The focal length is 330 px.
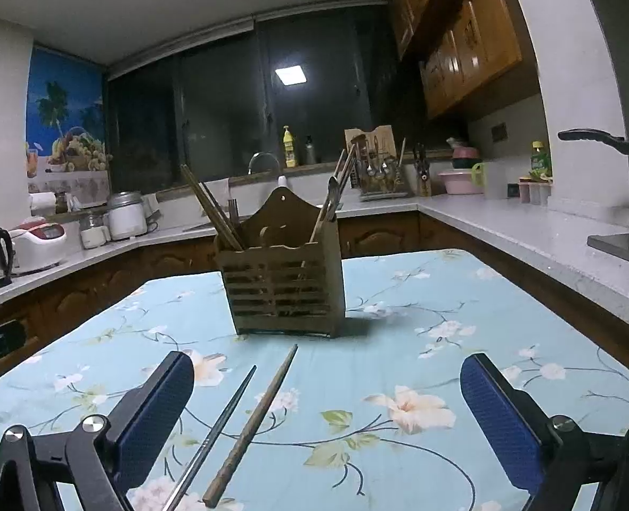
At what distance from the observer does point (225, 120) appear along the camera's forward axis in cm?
213.0

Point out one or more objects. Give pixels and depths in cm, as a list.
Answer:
- wooden utensil holder (284,289): 39.9 cm
- metal chopstick (206,449): 21.4 cm
- wooden chopstick (252,425): 24.2 cm

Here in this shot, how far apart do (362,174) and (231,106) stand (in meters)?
1.105

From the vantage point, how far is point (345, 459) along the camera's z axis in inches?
7.68

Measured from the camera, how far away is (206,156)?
7.184ft

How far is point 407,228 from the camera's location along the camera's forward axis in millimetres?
1421

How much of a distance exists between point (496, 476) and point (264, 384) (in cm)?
22.8

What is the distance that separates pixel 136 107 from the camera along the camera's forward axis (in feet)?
7.075

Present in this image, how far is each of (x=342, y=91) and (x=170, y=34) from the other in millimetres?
1426

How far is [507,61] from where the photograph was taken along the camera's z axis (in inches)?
30.13

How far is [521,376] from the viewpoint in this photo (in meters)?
0.236

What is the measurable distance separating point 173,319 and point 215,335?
0.431 feet

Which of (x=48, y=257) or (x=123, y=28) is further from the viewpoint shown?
(x=123, y=28)

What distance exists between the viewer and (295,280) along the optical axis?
39.1cm

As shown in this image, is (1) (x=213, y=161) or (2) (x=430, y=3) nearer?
(2) (x=430, y=3)

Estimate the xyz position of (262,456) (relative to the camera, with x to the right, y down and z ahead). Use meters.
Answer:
(-0.039, 0.146, 0.205)

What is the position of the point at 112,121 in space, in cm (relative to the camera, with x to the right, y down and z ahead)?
(-167.2, -110.8, 216.3)

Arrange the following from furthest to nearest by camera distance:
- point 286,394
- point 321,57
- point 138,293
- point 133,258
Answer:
point 321,57
point 133,258
point 138,293
point 286,394
